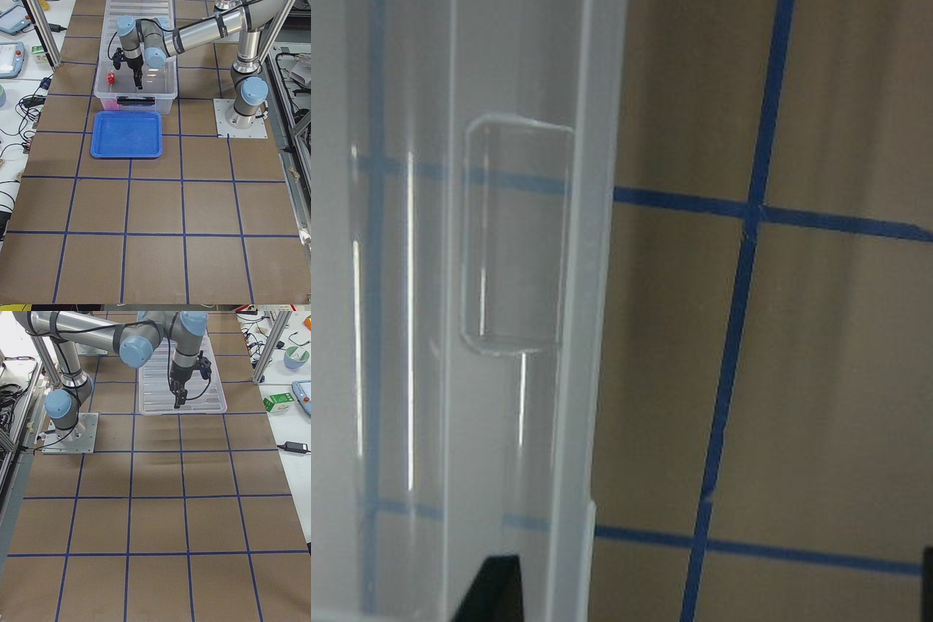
Pixel (862, 166) to the lid near (390, 341), how far, in centimetres?
Answer:
32.6 cm
the camera and pixel (862, 166) less than 80 cm apart? Write 1 for yes and 0 for no.
Answer:
1
Tell me the distance from the viewpoint to the lid near (390, 341). Answer in centimetres.
Answer:
46.5 cm
What is the distance between the camera and pixel (328, 95), in centimetres?
Answer:
42.9 cm
What is the distance between the camera and pixel (578, 278), in centimetres?
Answer:
25.4 cm
Find the depth of pixel (625, 425). Answer in centimetres.
Answer:
46.6 cm
